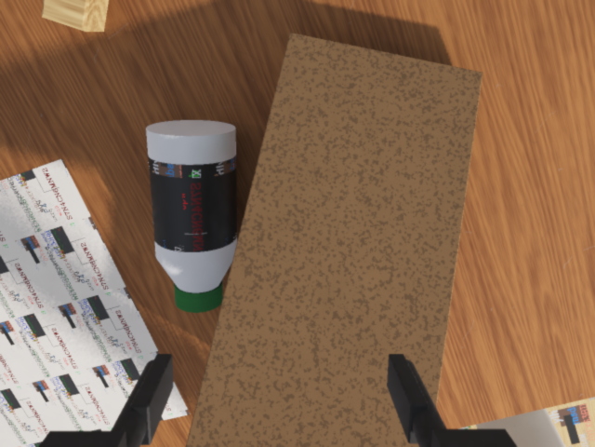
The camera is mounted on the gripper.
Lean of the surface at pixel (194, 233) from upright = 75 deg
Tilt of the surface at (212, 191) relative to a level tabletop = 41 deg
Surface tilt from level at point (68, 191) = 0 deg
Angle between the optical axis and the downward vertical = 22 deg
